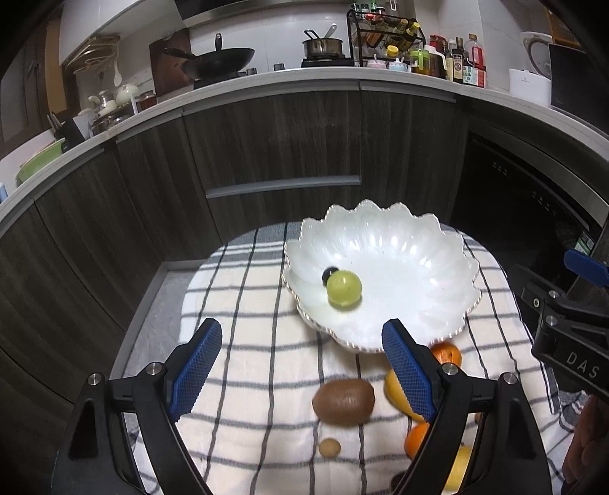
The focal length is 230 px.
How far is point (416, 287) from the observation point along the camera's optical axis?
0.34 meters

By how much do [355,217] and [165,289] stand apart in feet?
3.48

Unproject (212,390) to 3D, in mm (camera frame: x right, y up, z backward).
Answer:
(-113, -166, -247)

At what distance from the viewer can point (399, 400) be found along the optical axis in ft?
0.66

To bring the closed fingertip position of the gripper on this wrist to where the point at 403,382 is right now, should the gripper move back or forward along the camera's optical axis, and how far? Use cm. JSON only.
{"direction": "back", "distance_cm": 4.9}

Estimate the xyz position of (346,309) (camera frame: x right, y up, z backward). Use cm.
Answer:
(6.2, -7.1, -32.3)

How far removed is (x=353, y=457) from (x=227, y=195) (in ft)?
2.87

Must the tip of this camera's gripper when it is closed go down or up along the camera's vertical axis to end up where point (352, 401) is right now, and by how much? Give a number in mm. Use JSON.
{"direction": "down", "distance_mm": 101}

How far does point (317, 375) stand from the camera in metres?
0.26

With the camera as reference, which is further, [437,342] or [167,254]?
[167,254]

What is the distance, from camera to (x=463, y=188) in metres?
0.70

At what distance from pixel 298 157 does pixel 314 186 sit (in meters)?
0.12

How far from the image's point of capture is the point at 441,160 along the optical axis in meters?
0.71

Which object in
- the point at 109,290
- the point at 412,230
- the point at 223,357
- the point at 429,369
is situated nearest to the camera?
the point at 429,369

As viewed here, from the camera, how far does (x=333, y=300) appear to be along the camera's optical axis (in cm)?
31.9

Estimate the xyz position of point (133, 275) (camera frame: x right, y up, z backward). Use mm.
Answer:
(-760, -74, -858)

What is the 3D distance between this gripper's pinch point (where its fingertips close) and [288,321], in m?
0.20

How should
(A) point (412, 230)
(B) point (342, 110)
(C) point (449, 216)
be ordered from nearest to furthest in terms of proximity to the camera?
(A) point (412, 230), (B) point (342, 110), (C) point (449, 216)

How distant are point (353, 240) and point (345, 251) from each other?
2.7 cm

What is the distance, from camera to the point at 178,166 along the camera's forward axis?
74.8cm

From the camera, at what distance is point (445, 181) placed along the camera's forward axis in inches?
30.08

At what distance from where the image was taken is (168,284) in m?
1.09

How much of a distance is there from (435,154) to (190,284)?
874 mm

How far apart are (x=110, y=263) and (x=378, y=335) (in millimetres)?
972

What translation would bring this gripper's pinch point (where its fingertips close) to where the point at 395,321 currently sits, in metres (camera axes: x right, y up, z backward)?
(0.046, 0.004, 0.026)

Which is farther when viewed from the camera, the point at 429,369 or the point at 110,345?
the point at 110,345

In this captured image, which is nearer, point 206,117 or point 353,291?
point 353,291
